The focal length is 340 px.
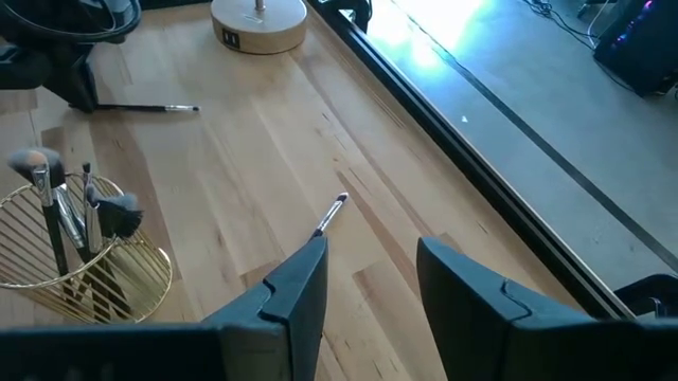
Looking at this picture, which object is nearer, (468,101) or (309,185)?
(309,185)

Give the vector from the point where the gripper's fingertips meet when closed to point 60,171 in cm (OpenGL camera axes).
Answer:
(-18.6, 3.0, -10.0)

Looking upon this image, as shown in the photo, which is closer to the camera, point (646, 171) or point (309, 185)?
point (309, 185)

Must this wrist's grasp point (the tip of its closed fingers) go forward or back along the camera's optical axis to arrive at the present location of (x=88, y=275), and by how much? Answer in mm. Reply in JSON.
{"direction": "forward", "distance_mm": 97}

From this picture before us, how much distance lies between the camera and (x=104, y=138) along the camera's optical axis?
0.374 meters

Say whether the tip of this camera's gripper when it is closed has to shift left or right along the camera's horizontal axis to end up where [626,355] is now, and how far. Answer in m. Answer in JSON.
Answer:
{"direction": "right", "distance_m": 0.021}

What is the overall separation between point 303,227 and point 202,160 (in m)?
0.137

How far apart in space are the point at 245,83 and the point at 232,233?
0.225m

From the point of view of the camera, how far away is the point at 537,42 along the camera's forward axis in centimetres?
243.6

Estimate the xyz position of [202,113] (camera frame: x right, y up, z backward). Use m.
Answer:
(-0.173, 0.093, -0.415)

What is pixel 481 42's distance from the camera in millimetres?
2351

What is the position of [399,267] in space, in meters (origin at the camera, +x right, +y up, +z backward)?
(0.052, -0.073, -0.331)

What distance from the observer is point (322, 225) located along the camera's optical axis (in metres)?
0.343

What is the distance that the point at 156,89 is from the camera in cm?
42.9

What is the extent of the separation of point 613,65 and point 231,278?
2.935m

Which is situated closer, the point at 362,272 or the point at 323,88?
the point at 362,272

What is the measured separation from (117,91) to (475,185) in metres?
0.445

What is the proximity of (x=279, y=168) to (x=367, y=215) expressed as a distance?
0.360 feet

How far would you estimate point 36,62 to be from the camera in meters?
0.302

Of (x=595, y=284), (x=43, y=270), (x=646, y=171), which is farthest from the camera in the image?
(x=646, y=171)

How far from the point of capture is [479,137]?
1766 millimetres

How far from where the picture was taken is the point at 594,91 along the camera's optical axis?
2.157 metres

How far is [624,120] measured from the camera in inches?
79.13

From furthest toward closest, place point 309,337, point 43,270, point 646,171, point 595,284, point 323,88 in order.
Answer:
1. point 646,171
2. point 323,88
3. point 595,284
4. point 43,270
5. point 309,337

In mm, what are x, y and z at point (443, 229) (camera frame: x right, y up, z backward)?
(102, -40, -363)

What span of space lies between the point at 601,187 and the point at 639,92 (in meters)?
1.081

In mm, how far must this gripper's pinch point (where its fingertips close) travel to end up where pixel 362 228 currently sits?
243
